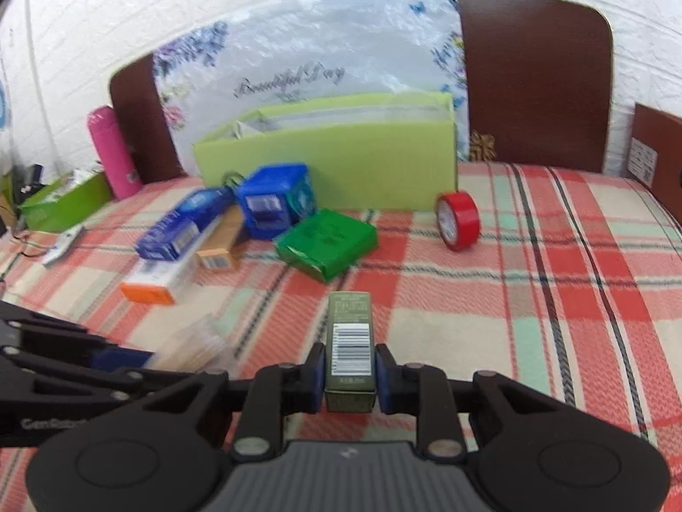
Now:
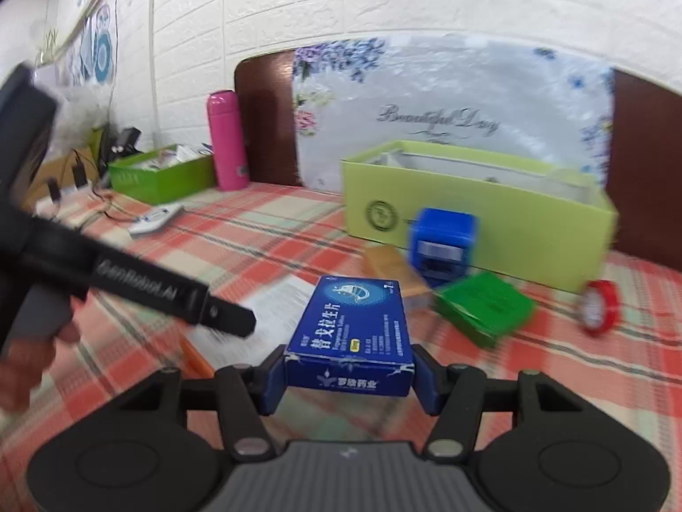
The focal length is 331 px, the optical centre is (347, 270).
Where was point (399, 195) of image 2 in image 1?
[243, 162]
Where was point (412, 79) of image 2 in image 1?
[257, 50]
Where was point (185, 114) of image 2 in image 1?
[77, 138]
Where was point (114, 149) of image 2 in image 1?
[23, 190]
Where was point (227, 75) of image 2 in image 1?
[104, 92]
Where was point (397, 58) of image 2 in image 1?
[240, 34]
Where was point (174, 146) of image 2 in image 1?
[72, 171]
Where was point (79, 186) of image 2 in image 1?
[0, 235]
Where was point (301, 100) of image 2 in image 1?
[166, 97]
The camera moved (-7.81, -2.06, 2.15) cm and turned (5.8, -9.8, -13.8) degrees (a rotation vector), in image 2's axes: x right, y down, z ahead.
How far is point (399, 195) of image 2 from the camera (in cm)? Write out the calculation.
In image 1: (243, 162)
Lens distortion: too large to triangulate
Depth: about 32.4 cm
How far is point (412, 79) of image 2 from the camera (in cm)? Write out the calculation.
In image 1: (257, 50)
Lens distortion: too large to triangulate
Depth: about 40.0 cm
